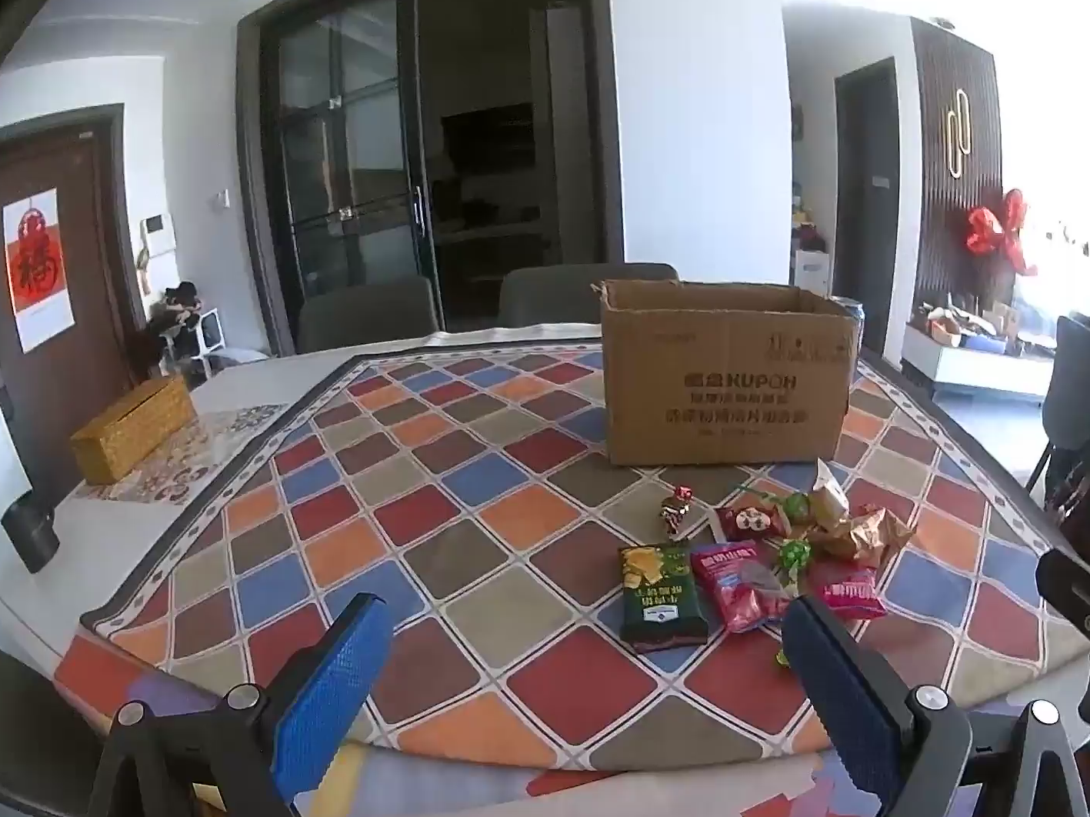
1. Could you tell me whether the green cracker packet at 662,615 would fit into a gap 3 inches wide? Return a boolean.
True
2. For the green cracker packet at 662,615 and the plain brown cardboard box at 714,371, which is farther from the camera?
The plain brown cardboard box
